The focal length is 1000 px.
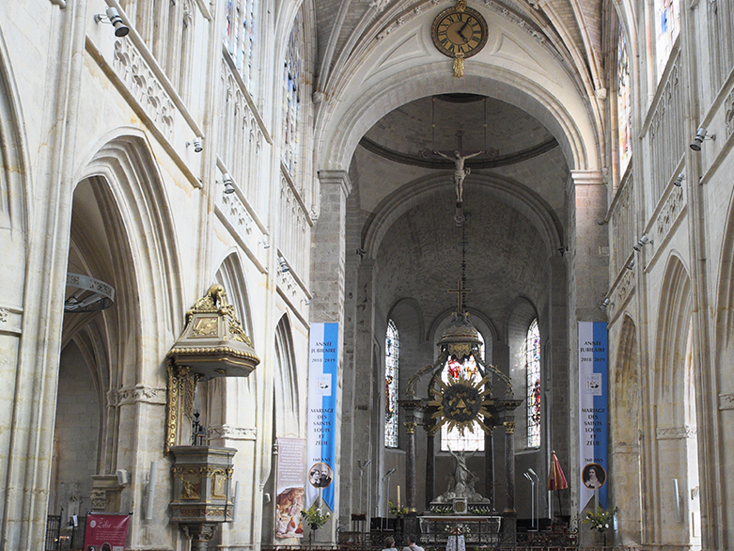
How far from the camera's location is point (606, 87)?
96.4 feet

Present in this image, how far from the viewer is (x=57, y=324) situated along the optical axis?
11.5 metres

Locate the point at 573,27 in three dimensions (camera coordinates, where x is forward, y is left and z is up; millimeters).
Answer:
(29426, -6170, 7395)

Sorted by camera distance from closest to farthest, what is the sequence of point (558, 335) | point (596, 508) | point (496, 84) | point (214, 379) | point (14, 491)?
point (14, 491) → point (214, 379) → point (596, 508) → point (496, 84) → point (558, 335)

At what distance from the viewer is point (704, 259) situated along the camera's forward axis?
1697 cm

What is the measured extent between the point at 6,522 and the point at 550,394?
30.3 meters

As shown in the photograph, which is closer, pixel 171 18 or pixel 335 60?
pixel 171 18

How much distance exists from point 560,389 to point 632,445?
11.9m

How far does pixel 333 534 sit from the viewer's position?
2850 cm

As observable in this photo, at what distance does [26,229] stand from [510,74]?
2210 centimetres

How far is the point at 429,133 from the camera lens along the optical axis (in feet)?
128

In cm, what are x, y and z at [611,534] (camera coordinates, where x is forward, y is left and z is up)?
(2635, -657, -697)

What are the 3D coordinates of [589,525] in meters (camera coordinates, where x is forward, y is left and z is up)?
(27.28, -6.19, -6.94)

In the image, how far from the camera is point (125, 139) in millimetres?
14898

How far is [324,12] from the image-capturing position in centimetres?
3007

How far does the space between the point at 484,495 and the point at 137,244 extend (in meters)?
30.8

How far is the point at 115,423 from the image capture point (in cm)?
1600

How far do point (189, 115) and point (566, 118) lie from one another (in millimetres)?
16021

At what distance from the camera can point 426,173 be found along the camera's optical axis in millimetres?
39338

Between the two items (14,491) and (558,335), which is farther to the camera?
(558,335)

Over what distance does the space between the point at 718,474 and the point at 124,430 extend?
9.47 m

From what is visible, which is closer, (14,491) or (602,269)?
(14,491)

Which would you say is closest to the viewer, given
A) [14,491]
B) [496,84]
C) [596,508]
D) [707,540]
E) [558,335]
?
[14,491]
